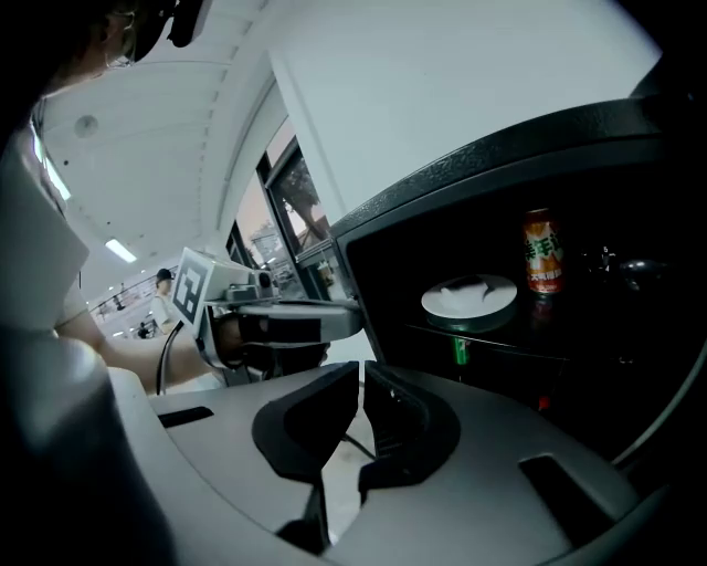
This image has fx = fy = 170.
pixel x=460, y=348 minus pixel x=455, y=164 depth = 9.5 inches
extra depth of pixel x=307, y=152 over pixel x=382, y=163 = 4.9 inches
closer to camera (pixel x=284, y=190 vs pixel x=470, y=279) = pixel x=470, y=279
sensor-to-pixel x=324, y=136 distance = 21.9 inches
est. distance pixel x=307, y=152 to pixel x=382, y=163 = 14.9 inches
